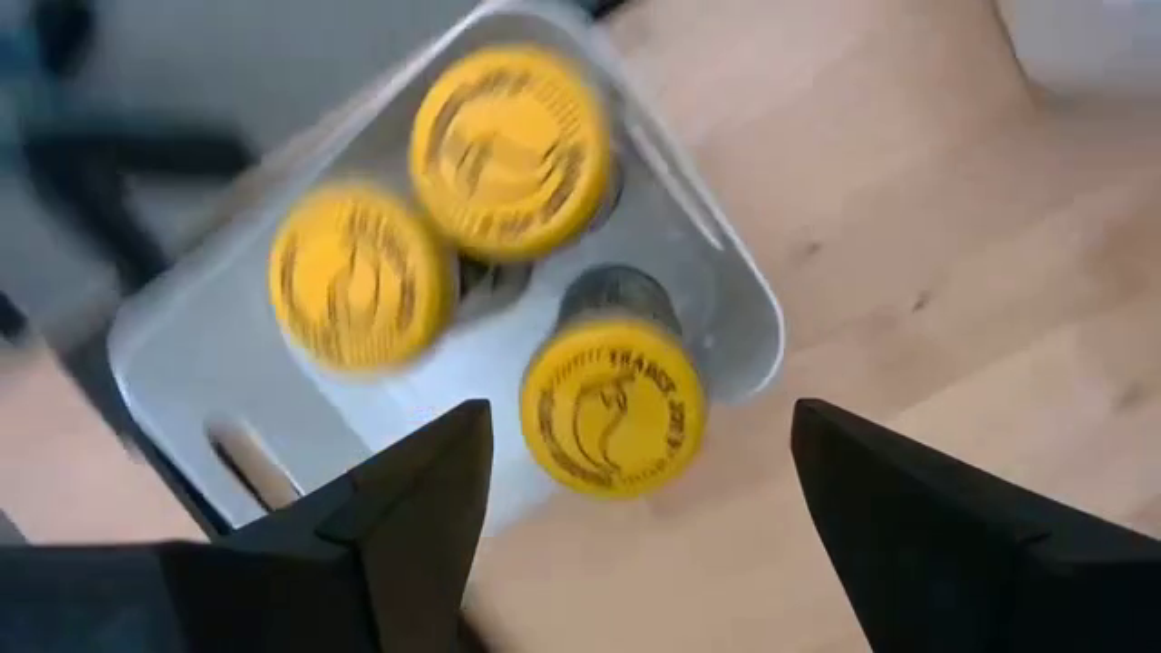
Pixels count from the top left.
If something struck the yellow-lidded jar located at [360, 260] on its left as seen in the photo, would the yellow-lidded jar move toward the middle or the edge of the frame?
the middle
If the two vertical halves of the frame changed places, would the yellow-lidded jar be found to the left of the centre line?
no
